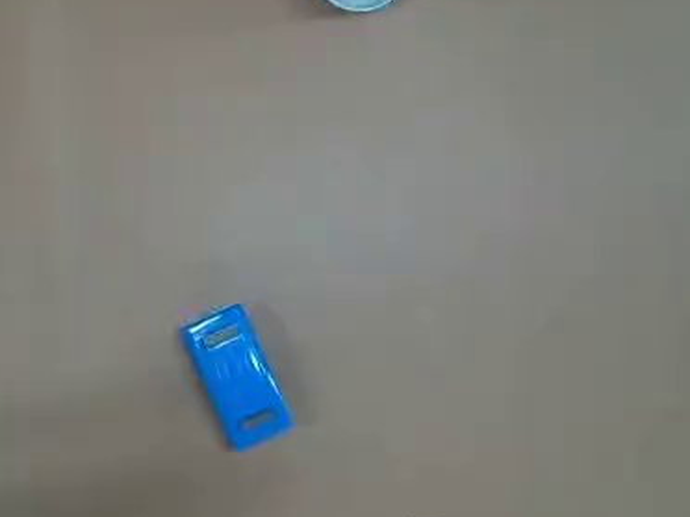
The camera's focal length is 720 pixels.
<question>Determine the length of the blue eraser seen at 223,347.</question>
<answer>approx. 4.3 in</answer>
